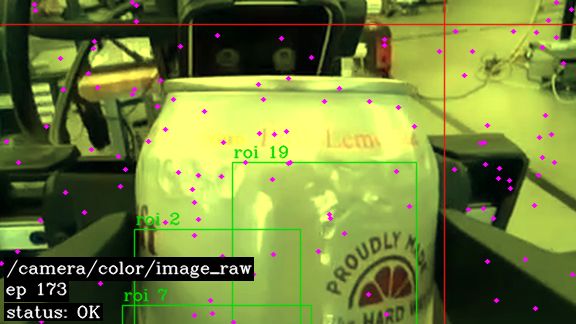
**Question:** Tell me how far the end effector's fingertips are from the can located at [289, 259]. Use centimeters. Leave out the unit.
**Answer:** 2.8

